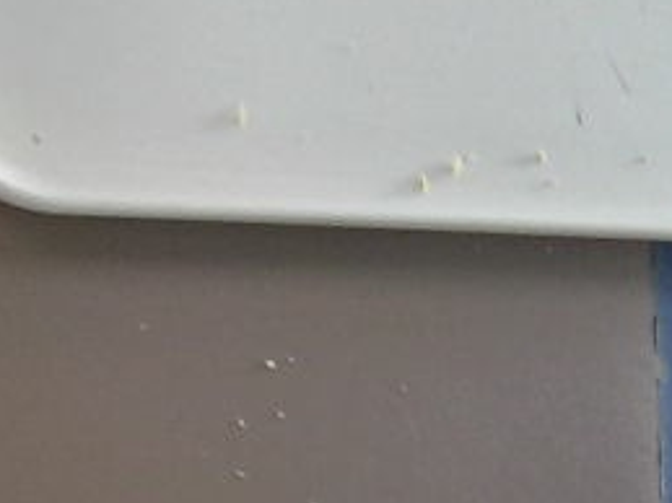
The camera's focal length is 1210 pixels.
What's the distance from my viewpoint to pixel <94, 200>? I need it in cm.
24.7 centimetres
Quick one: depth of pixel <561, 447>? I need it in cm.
30.3 centimetres
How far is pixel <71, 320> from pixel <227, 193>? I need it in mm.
44 millimetres
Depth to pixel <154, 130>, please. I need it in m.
0.267 metres
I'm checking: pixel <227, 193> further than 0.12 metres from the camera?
yes
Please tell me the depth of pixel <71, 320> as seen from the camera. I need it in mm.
253 millimetres
